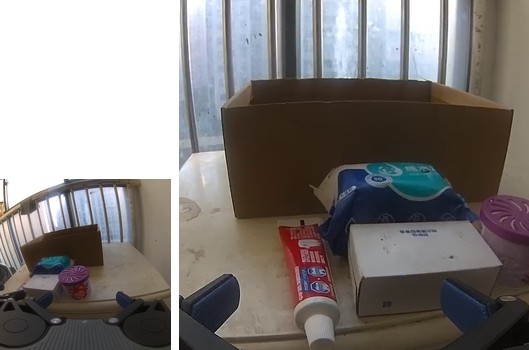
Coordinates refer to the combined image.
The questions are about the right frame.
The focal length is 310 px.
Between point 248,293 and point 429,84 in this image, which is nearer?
point 248,293

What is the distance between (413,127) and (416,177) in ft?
0.24

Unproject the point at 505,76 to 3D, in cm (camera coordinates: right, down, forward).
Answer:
(44.0, -29.4, 78.5)

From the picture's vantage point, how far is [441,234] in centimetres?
16.8

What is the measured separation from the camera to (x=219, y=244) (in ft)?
0.73

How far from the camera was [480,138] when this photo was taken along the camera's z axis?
0.887ft

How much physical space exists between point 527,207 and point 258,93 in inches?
14.33

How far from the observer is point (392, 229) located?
17.4 cm

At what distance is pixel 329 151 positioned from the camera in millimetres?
249

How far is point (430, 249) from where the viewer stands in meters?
0.16

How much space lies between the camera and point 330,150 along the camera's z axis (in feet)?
0.81

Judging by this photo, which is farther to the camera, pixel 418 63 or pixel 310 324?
pixel 418 63

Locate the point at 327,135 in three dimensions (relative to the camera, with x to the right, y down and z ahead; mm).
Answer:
(-21, -32, 243)

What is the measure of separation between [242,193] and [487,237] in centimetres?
19.3

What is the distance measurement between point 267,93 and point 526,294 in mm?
390

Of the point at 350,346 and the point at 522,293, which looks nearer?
the point at 350,346

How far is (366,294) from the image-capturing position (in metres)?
0.14
